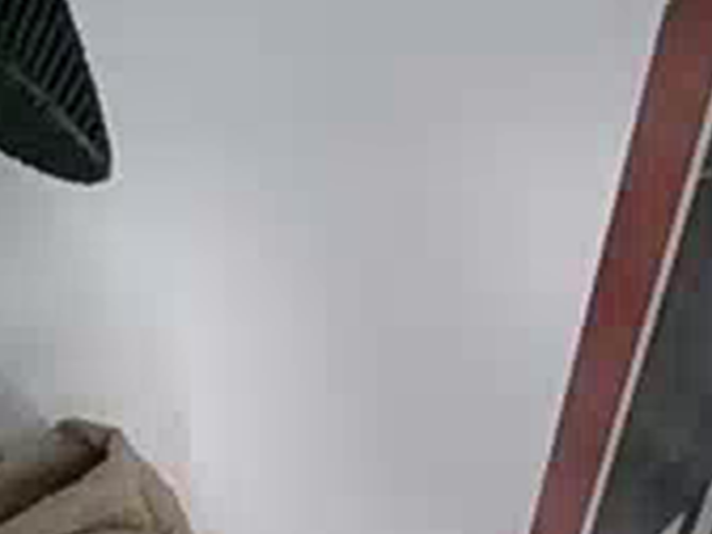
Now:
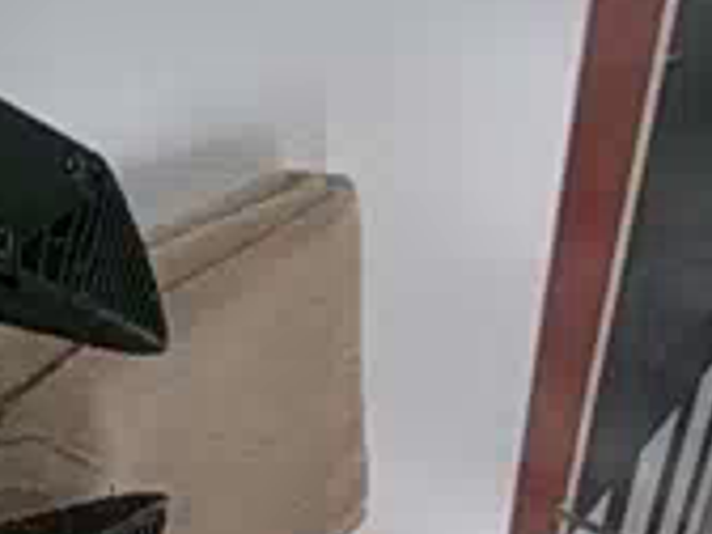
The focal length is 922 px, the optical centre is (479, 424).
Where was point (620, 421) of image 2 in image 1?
[624, 524]
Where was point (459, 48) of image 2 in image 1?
[472, 274]
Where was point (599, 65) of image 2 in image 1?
[634, 176]
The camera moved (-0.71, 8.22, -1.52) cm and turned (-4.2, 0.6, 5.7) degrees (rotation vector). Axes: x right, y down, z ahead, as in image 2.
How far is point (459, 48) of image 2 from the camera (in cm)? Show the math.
Match in image 1: (472, 274)
Lens distortion: small
With the camera's turn undone = (472, 274) rotated by (4.2, -0.6, -5.7) degrees = (444, 206)
Disparity in y = 206 − 48 = 158 px
Pixels from centre = 206 − 424 = -218 px
Depth = (focal length × move down − pixels from centre × move ahead) ÷ disparity = (922 × 8.22 − (-218) × (-1.52)) ÷ 158 = (7578.84 − 331.36) ÷ 158 = 7247.48 ÷ 158 = 45.9 cm
